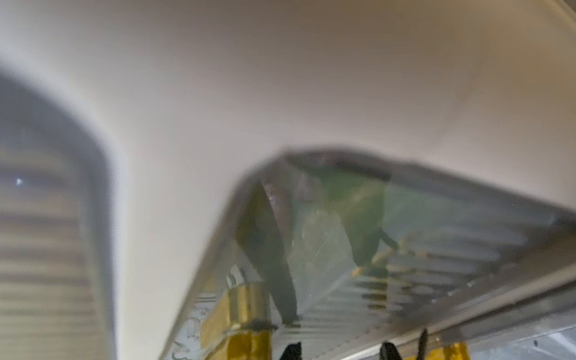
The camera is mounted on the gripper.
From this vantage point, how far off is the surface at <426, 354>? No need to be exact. It's about 10 centimetres away.
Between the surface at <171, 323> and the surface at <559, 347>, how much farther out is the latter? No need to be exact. About 3 centimetres further away.
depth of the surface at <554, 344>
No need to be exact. Looks like 12 centimetres.
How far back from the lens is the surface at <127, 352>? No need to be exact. It's about 10 centimetres away.
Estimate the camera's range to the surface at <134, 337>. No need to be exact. Somewhere near 9 centimetres.
